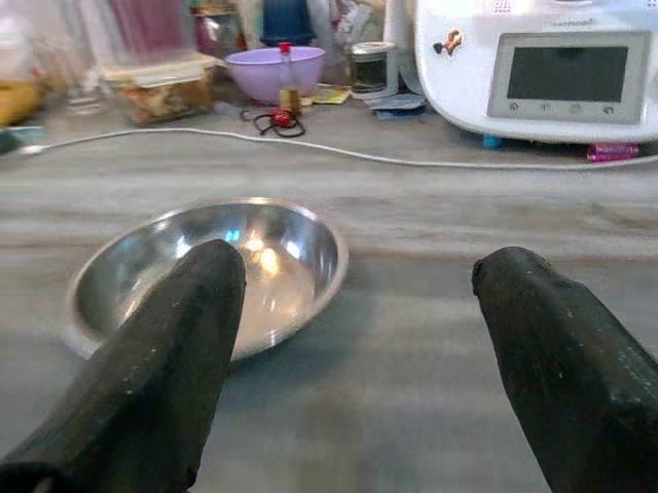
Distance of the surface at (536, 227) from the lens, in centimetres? About 27.6 cm
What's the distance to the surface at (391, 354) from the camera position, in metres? About 0.189 m
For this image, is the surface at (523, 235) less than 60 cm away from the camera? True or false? True
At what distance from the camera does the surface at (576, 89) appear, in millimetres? About 363 mm
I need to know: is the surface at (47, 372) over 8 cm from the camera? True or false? True
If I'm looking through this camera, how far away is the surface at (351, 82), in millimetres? About 628 mm
